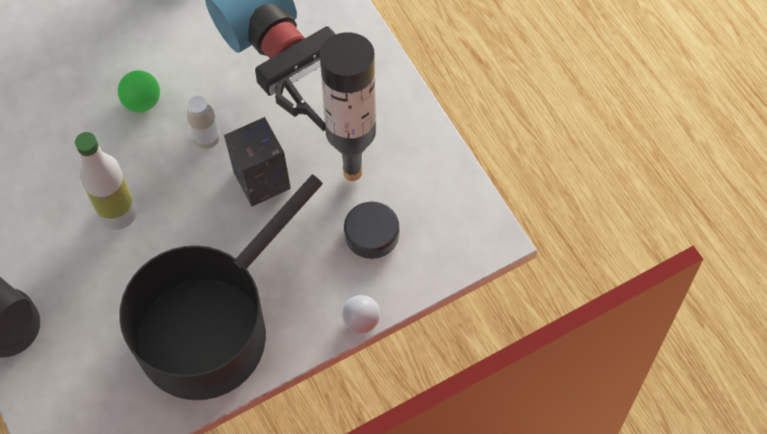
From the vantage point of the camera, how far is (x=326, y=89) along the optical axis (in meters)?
1.881

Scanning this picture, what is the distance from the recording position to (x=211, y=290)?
6.677ft

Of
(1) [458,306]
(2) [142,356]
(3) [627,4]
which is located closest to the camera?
(2) [142,356]

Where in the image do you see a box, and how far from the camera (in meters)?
(258,161), 1.995 meters

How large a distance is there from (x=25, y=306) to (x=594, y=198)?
4.248 ft

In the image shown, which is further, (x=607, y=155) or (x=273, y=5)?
(x=607, y=155)

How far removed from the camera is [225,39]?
6.921 ft

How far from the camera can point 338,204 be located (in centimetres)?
209.8

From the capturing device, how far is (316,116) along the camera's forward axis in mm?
1970

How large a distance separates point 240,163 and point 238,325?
0.242 meters

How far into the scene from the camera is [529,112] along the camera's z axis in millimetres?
2888

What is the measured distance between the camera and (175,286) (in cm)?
204.0

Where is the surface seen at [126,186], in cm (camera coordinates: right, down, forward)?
(-38.7, -4.6, 202.0)

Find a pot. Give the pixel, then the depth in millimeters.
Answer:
(202, 313), 2020 millimeters

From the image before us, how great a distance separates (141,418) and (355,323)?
1.118 feet

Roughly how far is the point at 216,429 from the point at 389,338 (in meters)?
0.381

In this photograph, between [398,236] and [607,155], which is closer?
[398,236]

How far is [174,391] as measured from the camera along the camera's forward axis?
6.377 feet

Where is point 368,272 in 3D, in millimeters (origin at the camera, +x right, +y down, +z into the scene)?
(-23, 85, 2048)
